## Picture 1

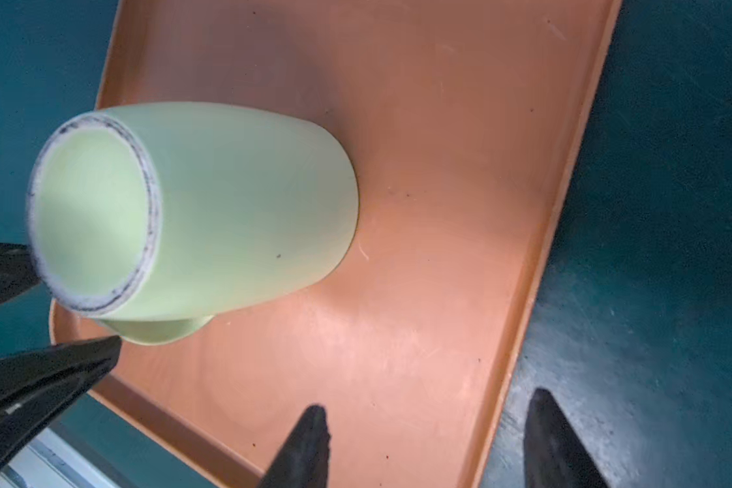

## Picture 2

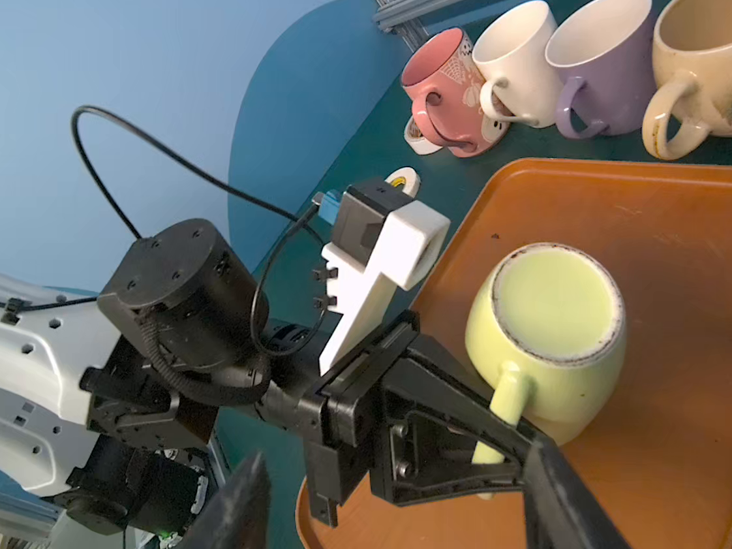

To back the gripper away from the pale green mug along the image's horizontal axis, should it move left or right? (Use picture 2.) left
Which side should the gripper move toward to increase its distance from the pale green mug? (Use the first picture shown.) right
